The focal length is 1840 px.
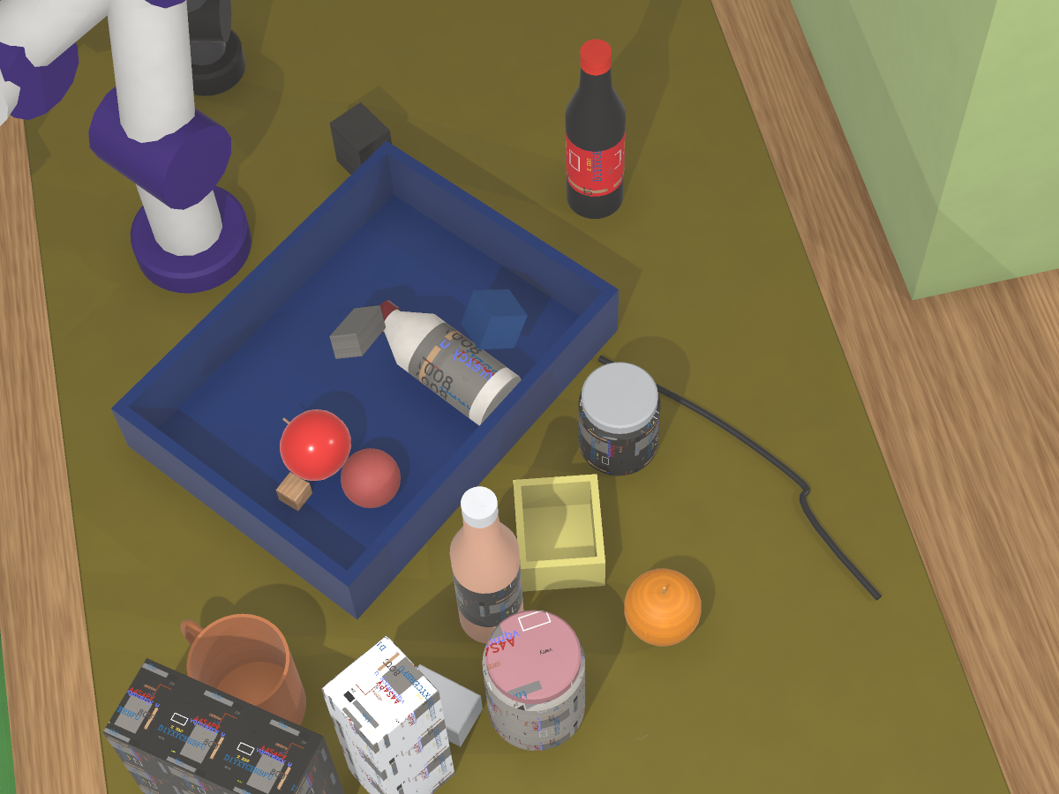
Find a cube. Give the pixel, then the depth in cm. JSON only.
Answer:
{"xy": [493, 319], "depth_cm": 175.4}

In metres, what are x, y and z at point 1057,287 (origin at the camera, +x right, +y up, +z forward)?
(0.783, 0.163, 2.725)

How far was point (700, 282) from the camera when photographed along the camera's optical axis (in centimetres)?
188.5

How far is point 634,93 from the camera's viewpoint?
79.12 inches

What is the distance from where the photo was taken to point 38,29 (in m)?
1.638

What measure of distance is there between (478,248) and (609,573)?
1.272 ft

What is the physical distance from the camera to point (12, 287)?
109.24 inches

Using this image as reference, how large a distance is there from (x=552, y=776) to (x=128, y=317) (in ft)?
2.139

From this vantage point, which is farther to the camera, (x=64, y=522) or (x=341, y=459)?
(x=64, y=522)

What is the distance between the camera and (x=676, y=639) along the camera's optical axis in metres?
1.651

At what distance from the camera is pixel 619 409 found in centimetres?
170.1

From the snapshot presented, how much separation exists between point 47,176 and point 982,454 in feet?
4.422

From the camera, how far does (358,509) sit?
1.762m

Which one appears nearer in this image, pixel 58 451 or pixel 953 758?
pixel 953 758

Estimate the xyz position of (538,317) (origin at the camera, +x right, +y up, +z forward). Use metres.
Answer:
(0.009, 0.081, 1.865)

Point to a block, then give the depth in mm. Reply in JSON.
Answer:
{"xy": [357, 137], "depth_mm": 1907}

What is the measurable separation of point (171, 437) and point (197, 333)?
0.357 feet

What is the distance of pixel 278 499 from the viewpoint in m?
1.770
